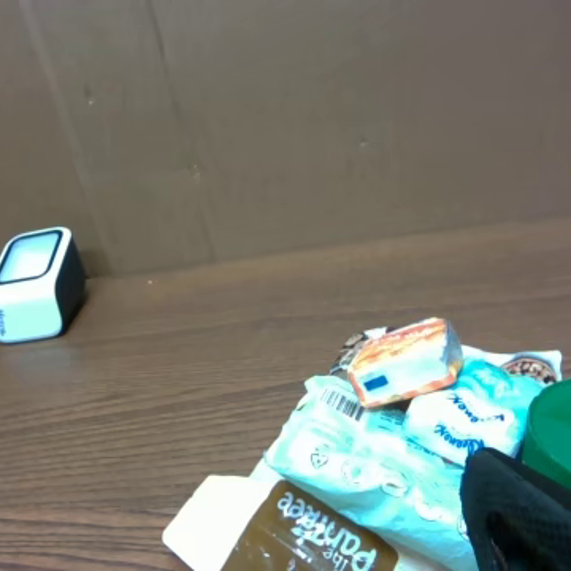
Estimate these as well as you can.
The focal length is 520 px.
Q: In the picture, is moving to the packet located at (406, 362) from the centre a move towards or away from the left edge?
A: away from
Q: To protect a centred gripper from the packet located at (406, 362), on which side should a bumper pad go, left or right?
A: right
